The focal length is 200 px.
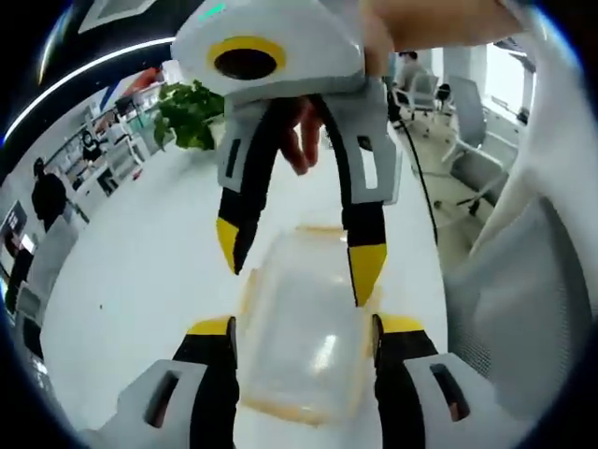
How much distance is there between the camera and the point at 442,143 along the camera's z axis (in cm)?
201.1

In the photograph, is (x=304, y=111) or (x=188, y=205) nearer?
(x=304, y=111)

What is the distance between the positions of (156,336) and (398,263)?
0.363m

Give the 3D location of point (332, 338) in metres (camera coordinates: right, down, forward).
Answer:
(0.031, 0.123, 0.191)

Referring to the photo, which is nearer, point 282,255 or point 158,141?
point 282,255

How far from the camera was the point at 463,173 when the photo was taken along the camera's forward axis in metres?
0.785

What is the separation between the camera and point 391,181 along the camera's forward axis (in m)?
0.091

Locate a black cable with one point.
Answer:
(422,182)

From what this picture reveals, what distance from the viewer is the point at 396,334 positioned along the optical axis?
0.075 metres

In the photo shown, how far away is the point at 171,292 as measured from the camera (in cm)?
24.7

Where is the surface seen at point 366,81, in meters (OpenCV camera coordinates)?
(0.031, -0.072, 0.076)

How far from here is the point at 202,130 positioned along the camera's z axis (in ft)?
1.544

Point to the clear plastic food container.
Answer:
(301, 348)

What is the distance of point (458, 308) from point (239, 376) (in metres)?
0.276

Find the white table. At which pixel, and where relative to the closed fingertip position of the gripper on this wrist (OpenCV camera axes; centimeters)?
(140,281), offset (-30.0, 5.3, 14.0)

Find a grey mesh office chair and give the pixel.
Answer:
(528, 309)

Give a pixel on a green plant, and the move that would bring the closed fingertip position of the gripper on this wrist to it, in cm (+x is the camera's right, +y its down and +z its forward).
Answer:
[192, 112], offset (-29.1, -34.6, 27.4)

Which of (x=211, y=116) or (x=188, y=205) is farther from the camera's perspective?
(x=211, y=116)

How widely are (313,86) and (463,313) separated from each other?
0.277 metres

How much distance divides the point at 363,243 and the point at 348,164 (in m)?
0.042

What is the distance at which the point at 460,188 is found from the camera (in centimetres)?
136.9

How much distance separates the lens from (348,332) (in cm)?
19.3
